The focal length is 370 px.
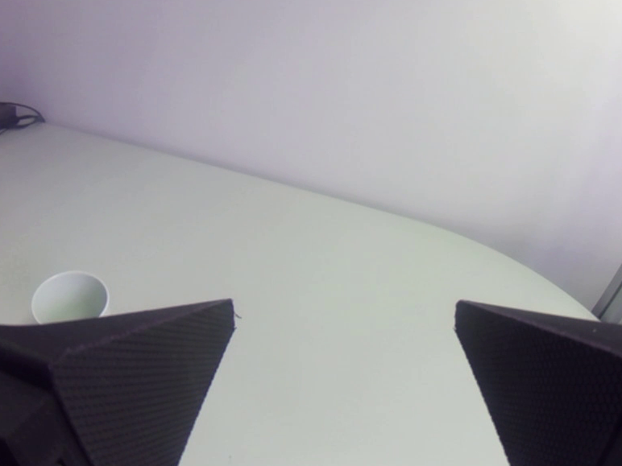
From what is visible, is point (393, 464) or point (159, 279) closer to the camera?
point (393, 464)

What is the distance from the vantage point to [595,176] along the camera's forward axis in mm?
647

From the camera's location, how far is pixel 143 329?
0.067 m

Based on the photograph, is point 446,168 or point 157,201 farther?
point 446,168

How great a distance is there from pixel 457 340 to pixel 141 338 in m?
0.492

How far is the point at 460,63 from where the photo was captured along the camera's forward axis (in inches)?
24.40

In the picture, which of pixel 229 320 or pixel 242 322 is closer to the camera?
pixel 229 320

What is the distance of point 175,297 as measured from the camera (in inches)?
17.90

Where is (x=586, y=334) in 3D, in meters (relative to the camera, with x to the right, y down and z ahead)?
(0.053, 0.021, 0.056)

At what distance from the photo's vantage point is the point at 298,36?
0.662 meters

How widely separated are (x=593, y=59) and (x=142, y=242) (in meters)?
0.921

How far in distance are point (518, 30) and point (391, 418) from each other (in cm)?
70.3

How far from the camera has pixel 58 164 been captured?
0.685 metres

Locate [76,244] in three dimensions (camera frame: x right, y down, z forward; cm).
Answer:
(-36.6, 2.2, 49.1)

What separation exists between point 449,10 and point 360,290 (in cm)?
54.3

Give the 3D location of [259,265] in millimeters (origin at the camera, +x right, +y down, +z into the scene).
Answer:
(-78, 49, 550)

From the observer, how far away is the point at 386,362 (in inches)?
16.87

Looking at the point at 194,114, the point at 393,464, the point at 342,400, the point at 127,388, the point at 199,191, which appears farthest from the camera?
the point at 194,114

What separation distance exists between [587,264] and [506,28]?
61.9 centimetres

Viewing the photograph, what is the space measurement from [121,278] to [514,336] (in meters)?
0.495

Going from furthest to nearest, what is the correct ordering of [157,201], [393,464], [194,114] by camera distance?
[194,114], [157,201], [393,464]

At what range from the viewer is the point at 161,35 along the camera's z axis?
0.710m

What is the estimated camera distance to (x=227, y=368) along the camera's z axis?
381 mm
